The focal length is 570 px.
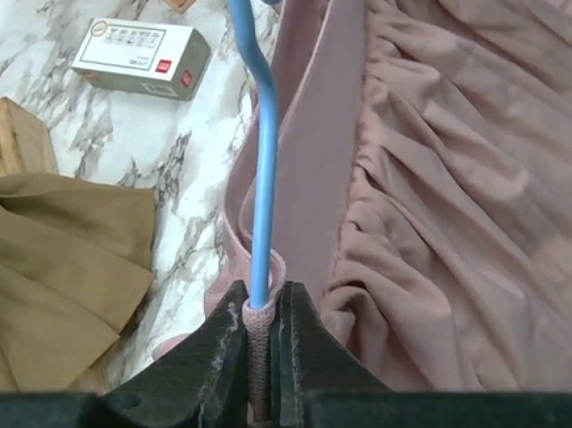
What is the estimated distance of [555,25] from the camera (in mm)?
345

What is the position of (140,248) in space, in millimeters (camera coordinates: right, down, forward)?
(-113, 27, 443)

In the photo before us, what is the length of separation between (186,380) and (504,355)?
200 mm

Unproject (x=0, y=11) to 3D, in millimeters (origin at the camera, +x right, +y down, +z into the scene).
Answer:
(-317, -225, 637)

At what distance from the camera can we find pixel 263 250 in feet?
0.392

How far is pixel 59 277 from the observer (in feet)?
1.361

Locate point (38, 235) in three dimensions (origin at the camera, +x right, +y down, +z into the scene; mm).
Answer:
(-181, 16, 420)

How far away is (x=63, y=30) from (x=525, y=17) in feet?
1.494

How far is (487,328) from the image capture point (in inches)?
9.61

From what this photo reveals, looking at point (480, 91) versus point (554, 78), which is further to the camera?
point (554, 78)

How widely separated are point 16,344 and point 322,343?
1.218ft

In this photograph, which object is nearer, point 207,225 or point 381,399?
point 381,399

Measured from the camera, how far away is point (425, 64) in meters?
0.269

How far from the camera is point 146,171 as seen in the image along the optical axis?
19.40 inches

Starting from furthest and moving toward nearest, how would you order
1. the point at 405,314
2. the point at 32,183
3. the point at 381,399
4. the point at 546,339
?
the point at 32,183
the point at 546,339
the point at 405,314
the point at 381,399

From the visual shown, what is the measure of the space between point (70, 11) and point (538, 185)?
1.667ft

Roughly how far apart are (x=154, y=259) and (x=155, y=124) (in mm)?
126

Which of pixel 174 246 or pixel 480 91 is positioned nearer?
pixel 480 91

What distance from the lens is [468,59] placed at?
0.289 metres

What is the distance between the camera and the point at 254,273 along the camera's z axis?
0.120 meters

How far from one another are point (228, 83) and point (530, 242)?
0.295 m

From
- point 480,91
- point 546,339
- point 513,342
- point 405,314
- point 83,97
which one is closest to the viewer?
point 405,314

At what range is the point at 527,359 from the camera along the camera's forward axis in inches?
9.85
